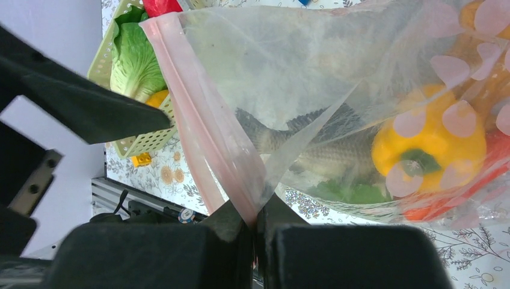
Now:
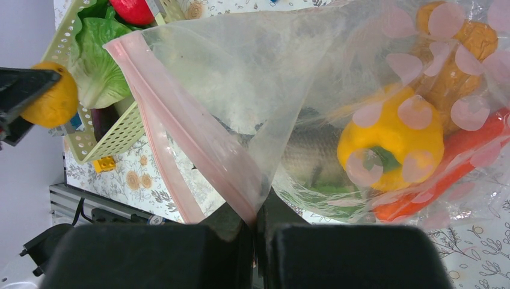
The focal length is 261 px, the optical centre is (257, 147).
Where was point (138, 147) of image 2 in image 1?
[172, 144]
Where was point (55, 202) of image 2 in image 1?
[95, 194]
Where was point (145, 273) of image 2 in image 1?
on the gripper
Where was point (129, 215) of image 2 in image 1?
[162, 208]
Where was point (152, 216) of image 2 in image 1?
[183, 209]
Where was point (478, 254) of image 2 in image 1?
out of view
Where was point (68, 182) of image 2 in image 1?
[108, 175]
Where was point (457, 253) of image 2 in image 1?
[491, 255]
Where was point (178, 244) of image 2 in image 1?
on the gripper
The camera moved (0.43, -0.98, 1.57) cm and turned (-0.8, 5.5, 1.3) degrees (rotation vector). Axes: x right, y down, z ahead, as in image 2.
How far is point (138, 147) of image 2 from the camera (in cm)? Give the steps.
Match in image 1: (172, 144)
Lens distortion: small
Corrected for the turn = (172, 144) rotated by (0.8, -5.5, -1.3) degrees = (143, 142)
Shift in x = 143 - 138 = 5 px, too small to triangulate
Estimated depth ~ 49.1 cm
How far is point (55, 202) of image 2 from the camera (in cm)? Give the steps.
Match in image 1: (95, 194)
Lens distortion: small
Corrected for the turn = (95, 194) rotated by (0.8, -5.5, -1.3) degrees = (60, 198)
Shift in x = 60 - 55 = 5 px, too small to triangulate
Estimated depth ~ 68.0 cm
